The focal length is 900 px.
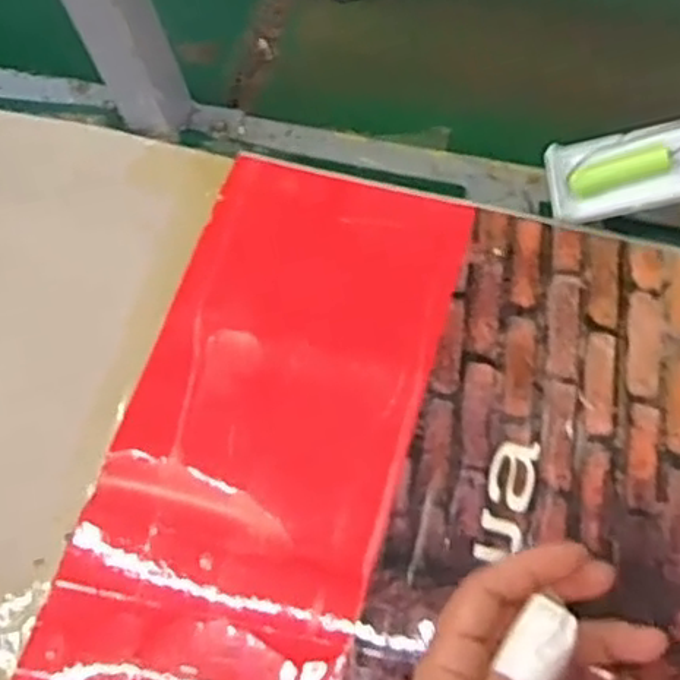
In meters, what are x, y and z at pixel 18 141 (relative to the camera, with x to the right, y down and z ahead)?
(-0.185, -0.115, 0.523)

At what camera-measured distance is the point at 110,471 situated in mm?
451

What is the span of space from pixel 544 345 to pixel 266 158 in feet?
0.62

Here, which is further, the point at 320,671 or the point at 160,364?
the point at 160,364

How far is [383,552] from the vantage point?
42.6 centimetres

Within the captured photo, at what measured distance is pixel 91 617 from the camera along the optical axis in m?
0.43

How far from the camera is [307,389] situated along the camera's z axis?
45.9 cm

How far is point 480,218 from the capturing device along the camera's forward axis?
1.586ft

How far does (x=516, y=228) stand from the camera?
48.0 centimetres

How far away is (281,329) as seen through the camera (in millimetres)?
471

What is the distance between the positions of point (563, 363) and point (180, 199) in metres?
0.23

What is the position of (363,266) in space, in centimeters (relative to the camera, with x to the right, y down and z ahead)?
(1.3, -3.9, 47.9)

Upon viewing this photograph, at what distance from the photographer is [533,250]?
1.553 feet

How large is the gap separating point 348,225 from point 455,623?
0.22 meters

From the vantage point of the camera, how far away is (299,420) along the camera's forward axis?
0.45 metres

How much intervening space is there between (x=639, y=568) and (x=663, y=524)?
0.078 feet

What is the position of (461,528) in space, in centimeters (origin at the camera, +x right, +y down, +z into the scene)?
(5.7, 8.8, 42.7)

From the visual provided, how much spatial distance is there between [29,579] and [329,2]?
0.38 metres

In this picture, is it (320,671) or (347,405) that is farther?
(347,405)

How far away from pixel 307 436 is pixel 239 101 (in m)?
0.22
